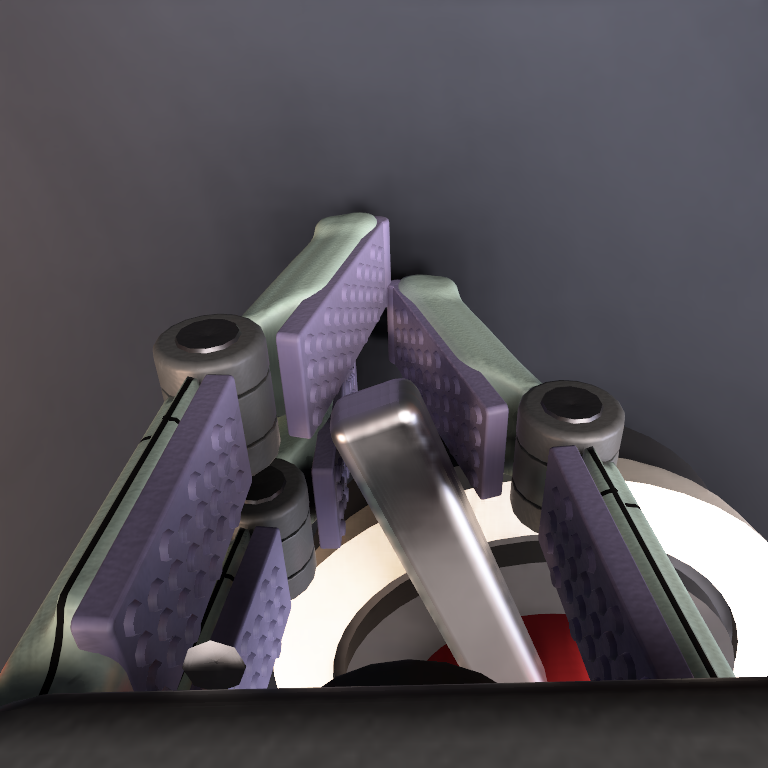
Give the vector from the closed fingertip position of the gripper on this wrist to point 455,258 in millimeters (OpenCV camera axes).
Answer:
(13, -20, 10)

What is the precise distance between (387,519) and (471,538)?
0.047ft

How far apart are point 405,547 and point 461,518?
0.034 ft

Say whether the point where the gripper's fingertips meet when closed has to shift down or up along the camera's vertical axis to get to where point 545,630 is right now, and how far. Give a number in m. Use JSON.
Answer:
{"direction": "down", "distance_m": 0.059}

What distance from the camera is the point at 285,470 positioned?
0.109 meters

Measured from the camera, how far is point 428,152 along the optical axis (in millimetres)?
131

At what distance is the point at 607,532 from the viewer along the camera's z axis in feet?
0.260

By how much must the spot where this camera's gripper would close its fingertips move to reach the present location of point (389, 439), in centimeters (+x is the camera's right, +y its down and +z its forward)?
(-0.1, 1.4, -3.4)

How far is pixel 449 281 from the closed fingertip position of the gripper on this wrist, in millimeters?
18

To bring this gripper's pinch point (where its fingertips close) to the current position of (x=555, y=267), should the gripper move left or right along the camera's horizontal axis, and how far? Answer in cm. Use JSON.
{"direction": "right", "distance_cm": 3.4}

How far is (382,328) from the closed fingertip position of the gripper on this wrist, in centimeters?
2.0

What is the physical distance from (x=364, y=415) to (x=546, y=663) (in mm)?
76

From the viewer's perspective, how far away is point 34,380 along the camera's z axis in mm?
159

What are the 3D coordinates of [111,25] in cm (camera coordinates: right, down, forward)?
(-4.7, -6.2, 11.9)

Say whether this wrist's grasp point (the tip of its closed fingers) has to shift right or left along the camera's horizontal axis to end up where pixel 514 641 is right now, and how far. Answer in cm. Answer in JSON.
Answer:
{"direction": "right", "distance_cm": 2.2}

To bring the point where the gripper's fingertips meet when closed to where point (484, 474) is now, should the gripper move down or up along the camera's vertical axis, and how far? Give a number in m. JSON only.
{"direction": "down", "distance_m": 0.020}

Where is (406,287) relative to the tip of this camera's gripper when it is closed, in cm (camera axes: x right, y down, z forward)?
(0.3, -1.2, 0.0)

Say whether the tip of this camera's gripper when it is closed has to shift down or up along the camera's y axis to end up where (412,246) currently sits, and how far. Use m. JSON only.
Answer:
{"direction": "up", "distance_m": 0.022}

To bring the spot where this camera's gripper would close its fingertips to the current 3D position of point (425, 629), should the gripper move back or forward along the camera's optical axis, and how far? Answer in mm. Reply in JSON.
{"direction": "forward", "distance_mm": 20}

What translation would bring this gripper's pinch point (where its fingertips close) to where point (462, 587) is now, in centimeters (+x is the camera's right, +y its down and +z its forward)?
(1.1, 4.0, -1.7)
